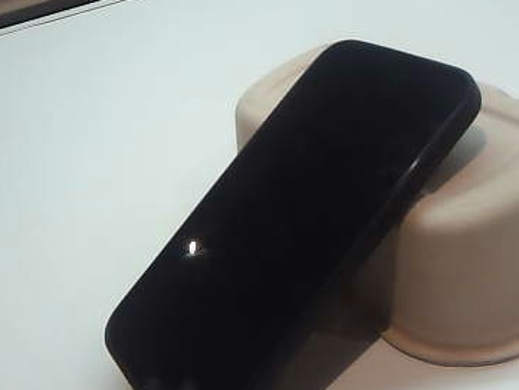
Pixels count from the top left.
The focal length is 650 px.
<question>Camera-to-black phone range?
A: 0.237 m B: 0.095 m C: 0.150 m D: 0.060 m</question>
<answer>A</answer>
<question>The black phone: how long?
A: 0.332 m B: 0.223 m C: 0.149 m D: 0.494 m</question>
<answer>C</answer>
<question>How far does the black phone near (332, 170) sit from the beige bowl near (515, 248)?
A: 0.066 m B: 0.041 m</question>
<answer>A</answer>
